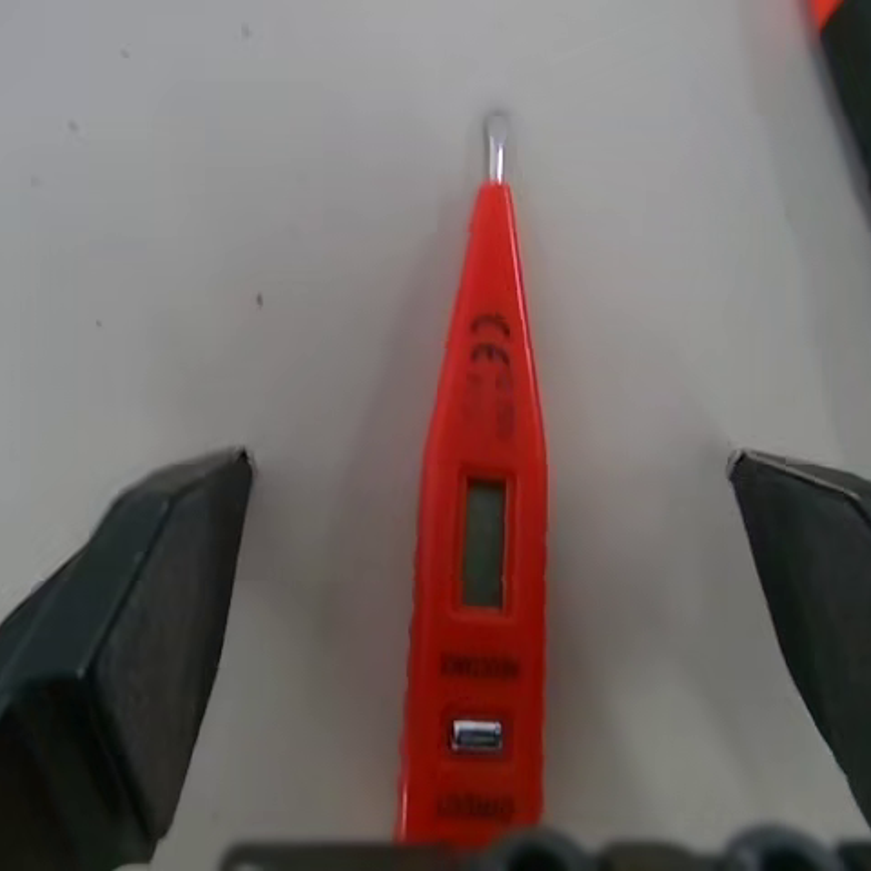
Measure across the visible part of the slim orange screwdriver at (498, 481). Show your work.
Real size ~ 1.6 cm
Endpoints: (423, 477), (544, 484)
Apparent size = sqrt((544 - 423)**2 + (484 - 477)**2) = 121 px
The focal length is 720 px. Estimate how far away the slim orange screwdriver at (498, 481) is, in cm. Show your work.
Distance from the camera = focal length * real size / apparent size = 720 * 1.6 / 121 = 9.5 cm
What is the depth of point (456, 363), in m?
0.10
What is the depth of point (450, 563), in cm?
9.3
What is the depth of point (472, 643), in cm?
9.1
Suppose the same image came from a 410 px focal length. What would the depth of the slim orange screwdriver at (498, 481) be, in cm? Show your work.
Distance from the camera = focal length * real size / apparent size = 410 * 1.6 / 121 = 5.4 cm
